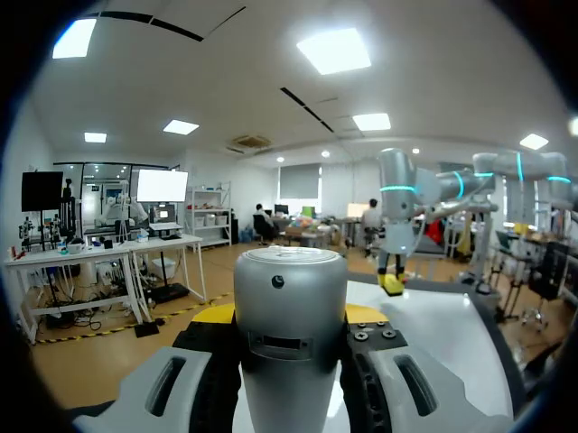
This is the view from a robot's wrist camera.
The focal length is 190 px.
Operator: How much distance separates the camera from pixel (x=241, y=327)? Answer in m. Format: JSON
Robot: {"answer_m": 0.07}
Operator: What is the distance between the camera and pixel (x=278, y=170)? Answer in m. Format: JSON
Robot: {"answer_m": 5.89}
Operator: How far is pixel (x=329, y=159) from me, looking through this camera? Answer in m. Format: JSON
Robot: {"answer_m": 4.91}
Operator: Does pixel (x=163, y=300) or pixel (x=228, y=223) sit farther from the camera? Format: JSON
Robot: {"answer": "pixel (x=228, y=223)"}
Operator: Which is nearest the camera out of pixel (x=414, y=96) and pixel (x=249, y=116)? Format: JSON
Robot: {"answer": "pixel (x=414, y=96)"}
